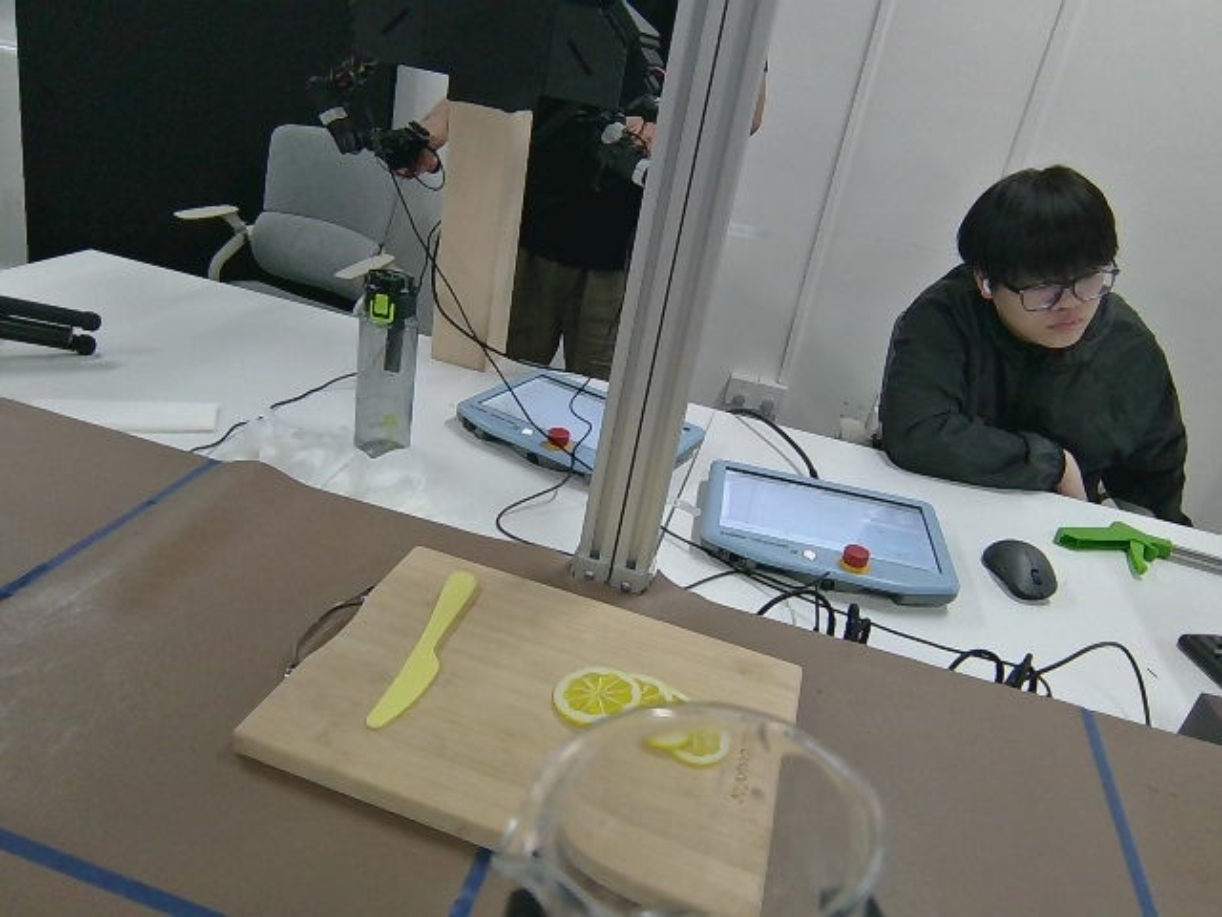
Prompt: Give the depth of the wooden board seen at <455, 763> relative to the camera.
Response: From the viewpoint of this photo, the wooden board seen at <455, 763> is 0.541 metres away.

Prompt: Would you say the bottle seen at <388, 306> is wider than 0.1 metres?
Response: no

Prompt: distance camera the bottle seen at <388, 306>
Response: From where the picture was taken, the bottle seen at <388, 306> is about 1.003 metres away.

